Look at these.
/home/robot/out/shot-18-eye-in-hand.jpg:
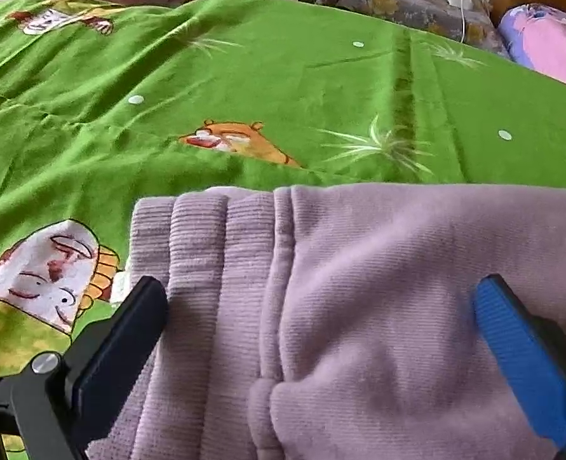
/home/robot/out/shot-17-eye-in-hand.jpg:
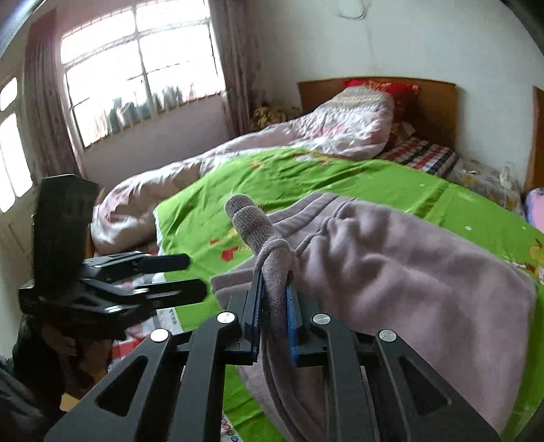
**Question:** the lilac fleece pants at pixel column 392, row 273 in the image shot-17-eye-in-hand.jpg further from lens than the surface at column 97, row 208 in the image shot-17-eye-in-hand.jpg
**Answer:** no

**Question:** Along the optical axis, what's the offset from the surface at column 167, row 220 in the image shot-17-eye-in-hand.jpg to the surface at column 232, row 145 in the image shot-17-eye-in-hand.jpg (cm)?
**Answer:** My estimate is 71 centimeters.

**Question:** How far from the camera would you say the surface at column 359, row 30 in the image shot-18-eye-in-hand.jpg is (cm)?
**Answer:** Depth: 34 centimeters.

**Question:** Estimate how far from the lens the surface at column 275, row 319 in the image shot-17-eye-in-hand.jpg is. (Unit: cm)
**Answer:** Its depth is about 10 centimeters.

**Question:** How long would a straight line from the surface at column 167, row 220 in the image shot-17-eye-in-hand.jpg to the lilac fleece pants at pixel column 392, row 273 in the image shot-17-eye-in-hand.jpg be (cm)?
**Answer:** Approximately 46 centimeters.

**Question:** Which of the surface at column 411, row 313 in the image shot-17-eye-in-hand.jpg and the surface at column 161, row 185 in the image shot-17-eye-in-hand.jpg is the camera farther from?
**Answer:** It would be the surface at column 161, row 185 in the image shot-17-eye-in-hand.jpg.

